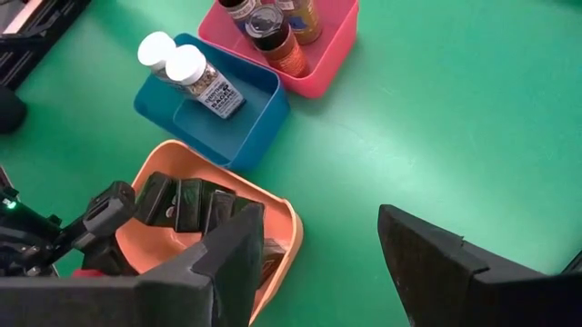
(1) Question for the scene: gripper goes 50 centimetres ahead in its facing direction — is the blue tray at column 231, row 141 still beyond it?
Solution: No.
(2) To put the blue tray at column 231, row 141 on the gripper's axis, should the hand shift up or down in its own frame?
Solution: In the gripper's own frame, pointing straight at the blue tray at column 231, row 141 requires the gripper to move down.
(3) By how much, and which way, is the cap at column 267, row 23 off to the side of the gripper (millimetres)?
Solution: Best guess: 39 millimetres to the left.
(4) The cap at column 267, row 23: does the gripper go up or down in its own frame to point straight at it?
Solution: For pointing at the cap at column 267, row 23, the required vertical shift in the gripper's own frame is up.
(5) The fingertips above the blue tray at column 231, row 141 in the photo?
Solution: No.
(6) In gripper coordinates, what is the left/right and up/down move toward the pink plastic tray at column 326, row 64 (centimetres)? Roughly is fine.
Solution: Move 3 centimetres to the right and 5 centimetres up.
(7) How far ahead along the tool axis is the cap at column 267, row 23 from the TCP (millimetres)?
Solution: It's 249 millimetres.
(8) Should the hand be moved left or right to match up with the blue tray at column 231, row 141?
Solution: Should be left.
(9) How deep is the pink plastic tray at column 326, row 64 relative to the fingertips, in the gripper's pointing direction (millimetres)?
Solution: About 268 millimetres along the axis.
